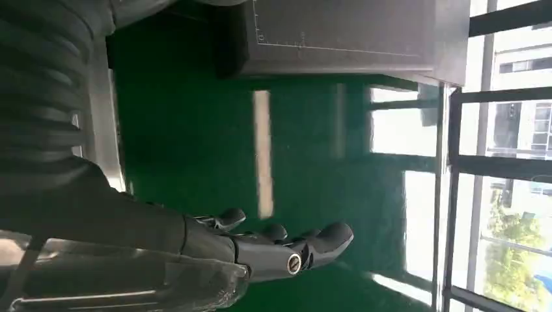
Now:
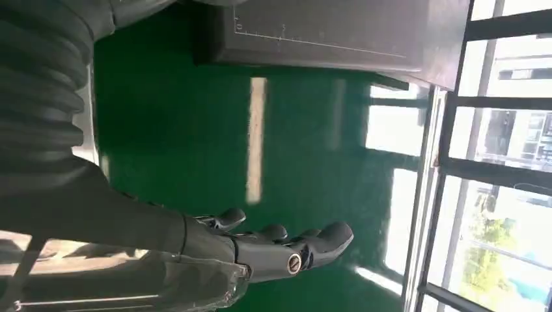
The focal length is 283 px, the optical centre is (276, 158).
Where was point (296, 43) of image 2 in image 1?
[315, 50]
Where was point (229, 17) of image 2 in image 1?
[251, 29]
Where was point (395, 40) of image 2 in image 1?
[407, 40]
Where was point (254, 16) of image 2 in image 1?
[274, 26]
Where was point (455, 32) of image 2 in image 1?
[461, 29]
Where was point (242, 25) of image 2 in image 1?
[264, 35]
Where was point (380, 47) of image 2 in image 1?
[394, 48]
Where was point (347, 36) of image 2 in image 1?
[362, 40]
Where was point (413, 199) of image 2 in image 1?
[432, 200]
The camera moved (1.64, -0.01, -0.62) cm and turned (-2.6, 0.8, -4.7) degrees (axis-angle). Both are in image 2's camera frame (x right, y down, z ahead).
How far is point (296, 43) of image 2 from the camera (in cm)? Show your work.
Same point in image 1: (315, 50)
Lens distortion: small
Without the rotation = (315, 50) rotated by (2.6, -0.8, 4.7) degrees = (321, 39)
Disparity in x = 321 - 296 = 25 px
Pixels from centre = 321 - 276 = 45 px
Depth = (focal length * move right - pixels from centre * move ahead) / disparity = (283 * 1.64 - 45 * (-0.62)) / 25 = (464.12 - (-27.9)) / 25 = 492.02 / 25 = 19.7 cm
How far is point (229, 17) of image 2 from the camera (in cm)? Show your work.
Same point in image 1: (251, 29)
Lens distortion: small
Without the rotation = (251, 29) rotated by (2.6, -0.8, 4.7) degrees = (258, 11)
Disparity in x = 258 - 229 = 29 px
Pixels from centre = 258 - 276 = -18 px
Depth = (focal length * move right - pixels from centre * move ahead) / disparity = (283 * 1.64 - (-18) * (-0.62)) / 29 = (464.12 - 11.16) / 29 = 452.96 / 29 = 15.6 cm
